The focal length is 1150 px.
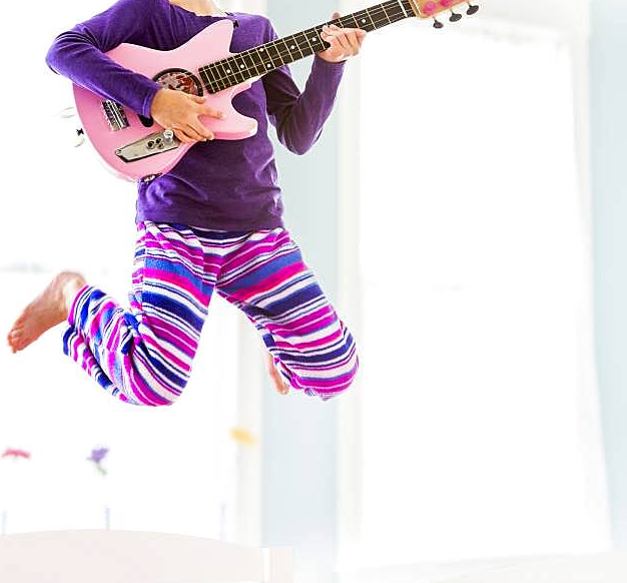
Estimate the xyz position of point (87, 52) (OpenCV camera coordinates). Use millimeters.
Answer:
(-376, -398, 1929)

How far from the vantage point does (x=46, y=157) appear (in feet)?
10.4

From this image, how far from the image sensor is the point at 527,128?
372 cm

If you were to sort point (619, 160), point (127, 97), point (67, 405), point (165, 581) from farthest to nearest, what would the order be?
point (619, 160) > point (67, 405) > point (165, 581) > point (127, 97)

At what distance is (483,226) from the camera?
3.63 metres

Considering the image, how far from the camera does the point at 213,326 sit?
10.8 ft

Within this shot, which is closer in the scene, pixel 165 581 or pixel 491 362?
pixel 165 581

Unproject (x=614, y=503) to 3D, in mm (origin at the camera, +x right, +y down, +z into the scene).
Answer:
(967, 681, 3671)

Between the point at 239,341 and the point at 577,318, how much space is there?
3.75 feet

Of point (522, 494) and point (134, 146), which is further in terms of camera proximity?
point (522, 494)

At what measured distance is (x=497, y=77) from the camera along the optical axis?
369 cm

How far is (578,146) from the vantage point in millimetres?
3782

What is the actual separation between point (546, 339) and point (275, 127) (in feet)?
5.63

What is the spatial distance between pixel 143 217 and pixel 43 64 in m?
1.32

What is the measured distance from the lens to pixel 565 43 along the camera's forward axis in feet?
12.5

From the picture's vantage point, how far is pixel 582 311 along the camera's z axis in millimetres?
3698

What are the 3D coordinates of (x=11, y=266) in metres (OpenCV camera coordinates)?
(-0.81, -0.07, 3.12)

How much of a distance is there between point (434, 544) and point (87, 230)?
4.46 ft

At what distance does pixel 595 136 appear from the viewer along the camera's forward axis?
3853mm

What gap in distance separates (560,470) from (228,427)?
3.57 ft

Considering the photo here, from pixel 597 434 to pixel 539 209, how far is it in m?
0.74

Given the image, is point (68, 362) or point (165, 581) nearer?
point (165, 581)

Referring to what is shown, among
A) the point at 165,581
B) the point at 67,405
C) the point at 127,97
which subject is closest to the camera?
the point at 127,97
